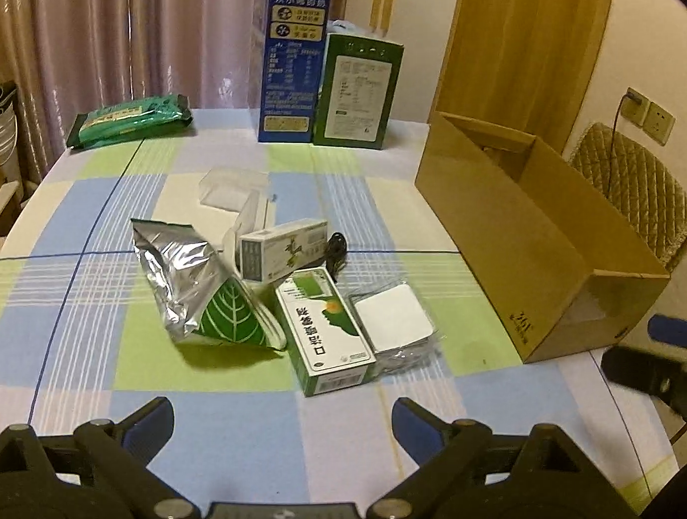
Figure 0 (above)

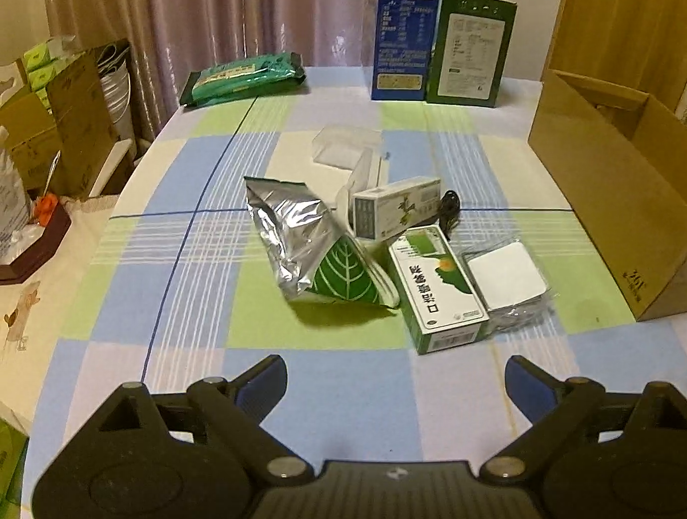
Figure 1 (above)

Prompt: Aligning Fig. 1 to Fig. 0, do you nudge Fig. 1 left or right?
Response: left

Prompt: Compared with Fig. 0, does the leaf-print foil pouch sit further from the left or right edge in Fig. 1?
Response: left

